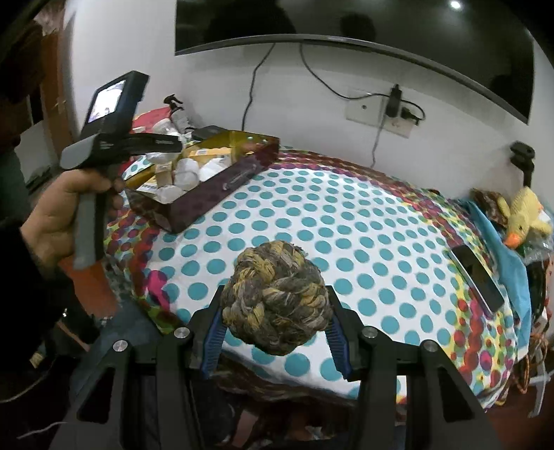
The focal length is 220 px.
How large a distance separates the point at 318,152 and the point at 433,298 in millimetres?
476

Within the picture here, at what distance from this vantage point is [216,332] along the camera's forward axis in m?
0.08

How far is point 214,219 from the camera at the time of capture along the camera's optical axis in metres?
0.33

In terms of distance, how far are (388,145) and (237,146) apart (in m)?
0.40

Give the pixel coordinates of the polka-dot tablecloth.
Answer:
(346, 225)

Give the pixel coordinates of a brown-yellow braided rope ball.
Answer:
[276, 302]

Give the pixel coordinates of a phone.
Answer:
[476,278]

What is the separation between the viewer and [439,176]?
0.45 metres

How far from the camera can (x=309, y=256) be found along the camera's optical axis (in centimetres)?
28.2

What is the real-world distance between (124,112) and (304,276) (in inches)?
8.82

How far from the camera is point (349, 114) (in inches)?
18.91

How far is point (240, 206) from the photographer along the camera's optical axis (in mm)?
363

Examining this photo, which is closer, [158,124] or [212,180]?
[212,180]

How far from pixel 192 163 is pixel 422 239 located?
0.42m

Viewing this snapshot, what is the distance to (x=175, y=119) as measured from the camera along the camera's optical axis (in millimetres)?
628

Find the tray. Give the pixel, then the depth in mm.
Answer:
[237, 179], 389 mm

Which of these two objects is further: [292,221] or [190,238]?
[292,221]

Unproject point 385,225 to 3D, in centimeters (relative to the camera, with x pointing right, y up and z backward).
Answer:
(19.0, 0.0, -34.5)

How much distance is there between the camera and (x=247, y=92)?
0.56 meters

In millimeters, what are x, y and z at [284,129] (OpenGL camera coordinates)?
(21, 276, -587)

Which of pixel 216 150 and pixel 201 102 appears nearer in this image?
pixel 216 150
